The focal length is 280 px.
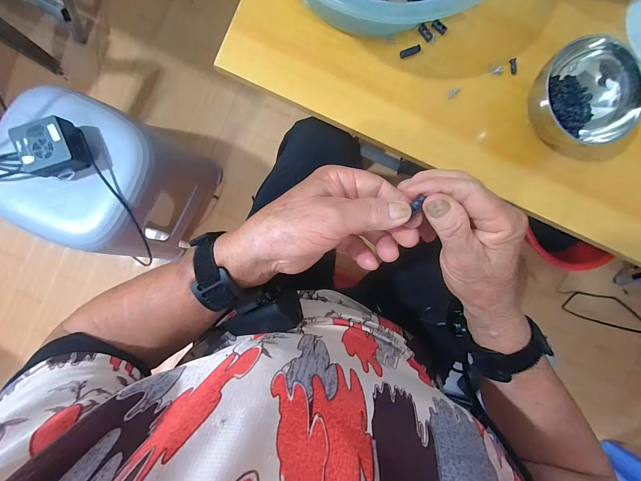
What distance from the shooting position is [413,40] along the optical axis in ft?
1.029

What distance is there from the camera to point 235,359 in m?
0.187

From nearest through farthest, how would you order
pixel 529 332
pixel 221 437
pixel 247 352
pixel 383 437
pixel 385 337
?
1. pixel 221 437
2. pixel 383 437
3. pixel 247 352
4. pixel 529 332
5. pixel 385 337

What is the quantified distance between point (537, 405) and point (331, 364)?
18.2 cm

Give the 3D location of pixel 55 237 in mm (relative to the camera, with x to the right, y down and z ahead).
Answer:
(-455, -6, 477)

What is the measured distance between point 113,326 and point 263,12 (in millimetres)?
339

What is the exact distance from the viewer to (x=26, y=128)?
0.423 m

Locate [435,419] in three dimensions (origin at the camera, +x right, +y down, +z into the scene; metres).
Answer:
(0.076, 0.118, 0.183)

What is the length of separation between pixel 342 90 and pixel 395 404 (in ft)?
1.011

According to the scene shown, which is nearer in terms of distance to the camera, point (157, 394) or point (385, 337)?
point (157, 394)

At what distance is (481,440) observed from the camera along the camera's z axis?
18.2 centimetres

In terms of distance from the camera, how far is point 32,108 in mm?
460

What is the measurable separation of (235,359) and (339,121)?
0.265 m

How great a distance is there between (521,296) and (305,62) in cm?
84.4

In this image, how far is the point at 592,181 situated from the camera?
1.076ft

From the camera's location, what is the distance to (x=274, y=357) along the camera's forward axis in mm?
192

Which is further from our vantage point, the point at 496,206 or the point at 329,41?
the point at 329,41

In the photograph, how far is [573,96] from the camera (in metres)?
0.306

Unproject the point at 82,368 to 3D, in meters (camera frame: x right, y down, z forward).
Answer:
(-0.162, 0.087, 0.189)

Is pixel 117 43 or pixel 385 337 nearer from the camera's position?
pixel 385 337

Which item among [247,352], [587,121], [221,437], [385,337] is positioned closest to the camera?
[221,437]

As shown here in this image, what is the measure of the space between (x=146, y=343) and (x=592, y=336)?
1.036 metres

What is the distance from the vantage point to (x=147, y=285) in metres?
0.222
